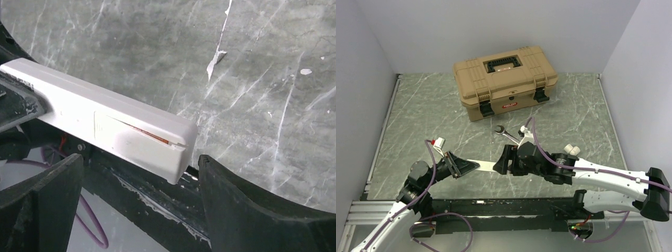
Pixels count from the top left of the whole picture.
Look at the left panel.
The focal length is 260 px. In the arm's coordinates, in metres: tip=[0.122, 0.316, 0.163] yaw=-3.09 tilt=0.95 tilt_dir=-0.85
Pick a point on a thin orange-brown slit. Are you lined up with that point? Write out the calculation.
Thin orange-brown slit: at (148, 134)
Going straight down, the gripper lands at: (148, 155)
Offset right in the picture ≈ 0.003 m
Offset up in the picture ≈ 0.015 m
Picture right, in the arm's axes = (cos(yaw), sin(yaw)) = (cos(-3.09), sin(-3.09)) = (-0.999, -0.052)
Picture up, in the arm's axes = (-sin(yaw), cos(yaw)) = (0.052, -0.999)
Move = offset right × picture right + offset up × picture up = 0.003 × (-0.999, -0.052) + 0.015 × (0.052, -0.999) = (-0.002, -0.015) m
Goal = tip + move = (0.122, 0.316) + (-0.002, -0.015) = (0.120, 0.301) m
Distance to move = √((-0.002)² + (-0.015)²) = 0.015 m
Lined up (within 0.02 m)? 0.015 < 0.02, so yes
